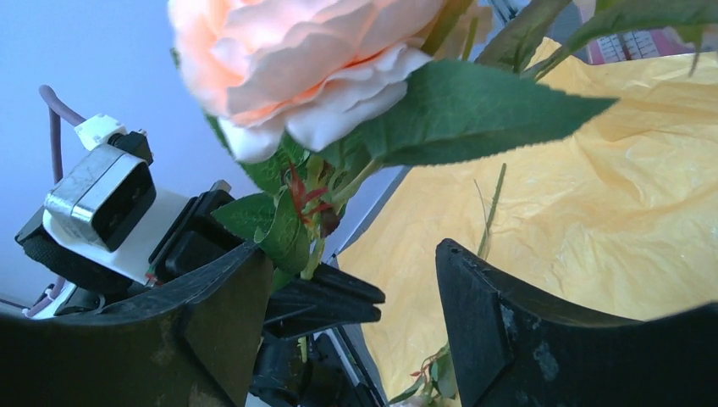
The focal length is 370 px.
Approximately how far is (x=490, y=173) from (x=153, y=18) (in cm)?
57.8

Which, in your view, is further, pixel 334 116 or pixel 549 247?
pixel 549 247

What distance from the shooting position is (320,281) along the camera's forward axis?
0.22 meters

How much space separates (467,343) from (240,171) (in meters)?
0.66

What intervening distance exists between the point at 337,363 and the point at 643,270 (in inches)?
16.43

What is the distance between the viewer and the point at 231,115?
3.32 inches

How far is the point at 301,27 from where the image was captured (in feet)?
0.24

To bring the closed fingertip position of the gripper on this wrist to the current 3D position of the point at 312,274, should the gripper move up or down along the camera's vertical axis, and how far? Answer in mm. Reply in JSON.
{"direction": "down", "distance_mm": 24}

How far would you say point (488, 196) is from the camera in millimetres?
534

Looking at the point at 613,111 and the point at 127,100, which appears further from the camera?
the point at 127,100

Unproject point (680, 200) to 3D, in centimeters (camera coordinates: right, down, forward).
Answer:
(27.6, -0.4, 31.3)

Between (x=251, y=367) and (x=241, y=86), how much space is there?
8.9 centimetres

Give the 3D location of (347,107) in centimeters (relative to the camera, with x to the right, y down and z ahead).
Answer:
(-0.3, -2.2, 8.4)

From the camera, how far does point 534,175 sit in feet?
1.61

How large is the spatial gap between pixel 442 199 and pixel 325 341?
0.30m

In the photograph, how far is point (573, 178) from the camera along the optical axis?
44.6cm

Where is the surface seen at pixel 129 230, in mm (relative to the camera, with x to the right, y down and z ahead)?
(-128, 14, 201)

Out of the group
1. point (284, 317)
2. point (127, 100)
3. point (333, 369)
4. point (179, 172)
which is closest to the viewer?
point (284, 317)

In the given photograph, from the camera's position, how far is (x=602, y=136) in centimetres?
39.4

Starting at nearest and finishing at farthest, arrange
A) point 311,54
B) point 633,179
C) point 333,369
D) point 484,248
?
point 311,54 → point 633,179 → point 484,248 → point 333,369

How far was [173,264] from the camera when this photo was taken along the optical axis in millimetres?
194

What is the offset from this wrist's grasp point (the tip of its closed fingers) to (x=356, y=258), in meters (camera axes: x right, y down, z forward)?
(-0.006, 0.082, 0.531)

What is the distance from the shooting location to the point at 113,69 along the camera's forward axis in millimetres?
566

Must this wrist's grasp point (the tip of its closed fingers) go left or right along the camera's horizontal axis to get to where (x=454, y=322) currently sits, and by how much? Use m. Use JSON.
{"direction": "right", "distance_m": 0.034}

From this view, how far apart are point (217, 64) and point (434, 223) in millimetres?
525

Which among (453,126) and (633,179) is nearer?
(453,126)

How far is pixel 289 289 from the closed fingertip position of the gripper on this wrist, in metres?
0.09
